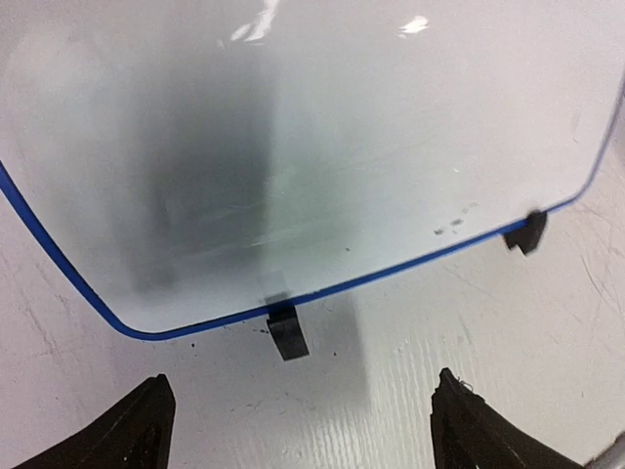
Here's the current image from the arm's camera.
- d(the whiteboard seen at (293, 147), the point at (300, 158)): 5 mm
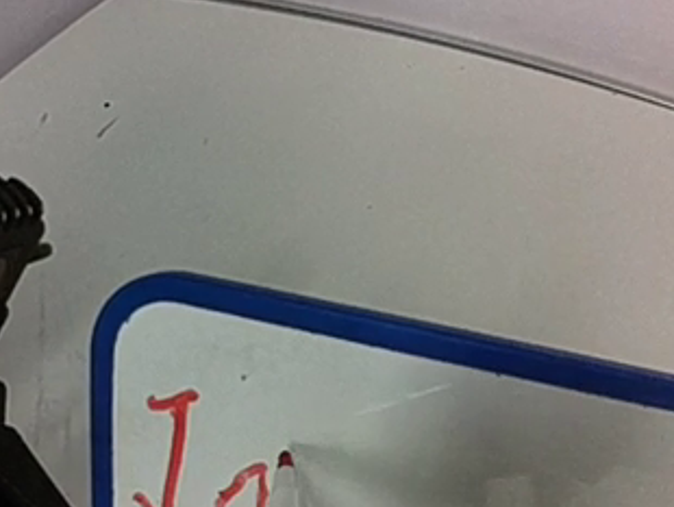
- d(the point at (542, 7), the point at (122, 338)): 506 mm
